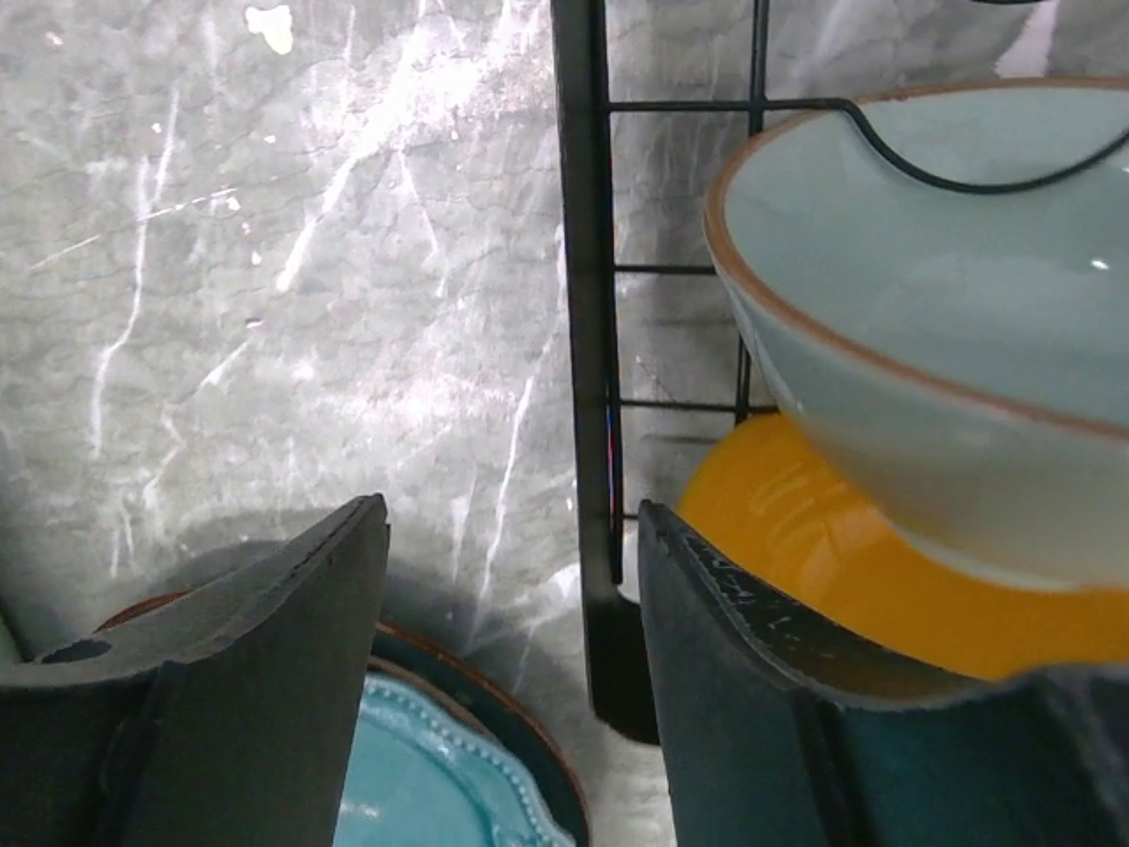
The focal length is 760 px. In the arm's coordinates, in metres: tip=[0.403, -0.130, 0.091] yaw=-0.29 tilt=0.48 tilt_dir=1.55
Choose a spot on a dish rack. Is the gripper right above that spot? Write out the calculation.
Dish rack: pixel (583, 62)
Going straight down, the gripper lands at: (560, 374)
Offset right in the image ≈ 0.005 m
Offset up in the image ≈ 0.082 m
Image right, in the arm's axes = (cos(yaw), sin(yaw)) = (cos(-0.29), sin(-0.29)) = (0.958, -0.286)
Image up, in the arm's axes = (-sin(yaw), cos(yaw)) = (0.286, 0.958)
Move = offset right × image right + offset up × image up = 0.005 × (0.958, -0.286) + 0.082 × (0.286, 0.958) = (0.028, 0.077) m
Goal = tip + move = (0.403, -0.130) + (0.028, 0.077) = (0.431, -0.053) m
Length of the move = √(0.028² + 0.077²) = 0.082 m
Lined up (within 0.02 m)? 0.082 ≥ 0.02, so no
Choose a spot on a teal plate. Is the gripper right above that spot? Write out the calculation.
Teal plate: pixel (441, 793)
Going straight down, the gripper lands at: (560, 374)
Offset right in the image ≈ -0.038 m
Offset up in the image ≈ -0.152 m
Image right, in the arm's axes = (cos(yaw), sin(yaw)) = (cos(-0.29), sin(-0.29)) = (0.958, -0.286)
Image up, in the arm's axes = (-sin(yaw), cos(yaw)) = (0.286, 0.958)
Move = offset right × image right + offset up × image up = -0.038 × (0.958, -0.286) + (-0.152) × (0.286, 0.958) = (-0.080, -0.135) m
Goal = tip + move = (0.403, -0.130) + (-0.080, -0.135) = (0.323, -0.265) m
Length of the move = √((-0.080)² + (-0.135)²) = 0.157 m
Lined up (within 0.02 m)? 0.157 ≥ 0.02, so no
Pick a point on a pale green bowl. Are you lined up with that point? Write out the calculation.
Pale green bowl: pixel (981, 322)
Going straight down, the gripper lands at: (560, 374)
Offset right in the image ≈ 0.089 m
Offset up in the image ≈ 0.035 m
Image right, in the arm's axes = (cos(yaw), sin(yaw)) = (cos(-0.29), sin(-0.29)) = (0.958, -0.286)
Image up, in the arm's axes = (-sin(yaw), cos(yaw)) = (0.286, 0.958)
Move = offset right × image right + offset up × image up = 0.089 × (0.958, -0.286) + 0.035 × (0.286, 0.958) = (0.095, 0.008) m
Goal = tip + move = (0.403, -0.130) + (0.095, 0.008) = (0.498, -0.122) m
Length of the move = √(0.095² + 0.008²) = 0.095 m
Lined up (within 0.02 m)? 0.095 ≥ 0.02, so no
